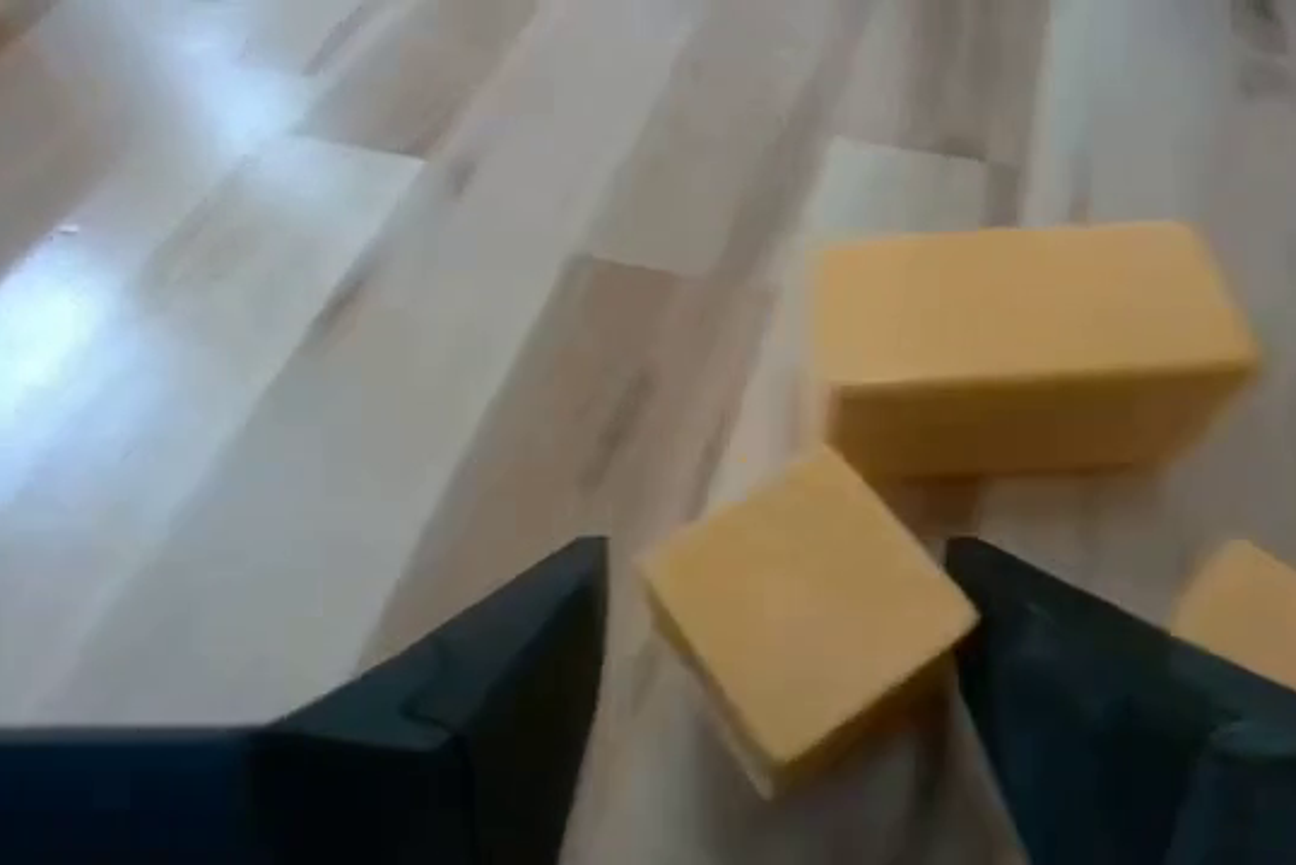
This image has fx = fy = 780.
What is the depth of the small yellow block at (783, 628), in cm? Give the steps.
Actual span ≈ 3.0 cm
Edge pixels: (701, 679), (920, 544)
Span in the image = √((920 - 701)² + (679 - 544)²) = 257 px
Distance from the camera = focal length × actual span / span in the image = 780 × 3.0 / 257 = 9.1 cm
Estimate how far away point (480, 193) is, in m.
0.170
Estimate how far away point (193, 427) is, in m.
0.141
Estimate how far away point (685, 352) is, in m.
0.146
